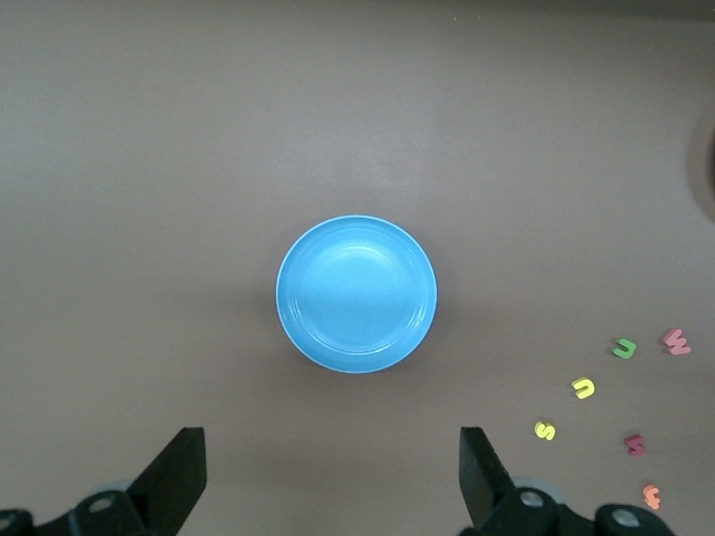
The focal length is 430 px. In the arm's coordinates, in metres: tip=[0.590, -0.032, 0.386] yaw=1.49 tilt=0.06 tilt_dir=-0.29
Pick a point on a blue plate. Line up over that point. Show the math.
Blue plate: pixel (355, 287)
Spot straight below the gripper: (357, 276)
Gap right in the image ≈ -0.002 m
Gap up in the image ≈ -0.014 m
Image right, in the arm's axes = (cos(yaw), sin(yaw)) = (cos(1.49), sin(1.49)) = (0.081, 0.997)
Image up, in the arm's axes = (-sin(yaw), cos(yaw)) = (-0.997, 0.081)
Move = gap right × image right + gap up × image up = -0.002 × (0.081, 0.997) + (-0.014) × (-0.997, 0.081) = (0.014, -0.003) m
Goal = tip + move = (0.590, -0.032) + (0.014, -0.003) = (0.604, -0.035) m
Length of the move = √(0.014² + (-0.003)²) = 0.014 m
Lined up before moving (within 0.02 m)? 0.014 < 0.02, so yes
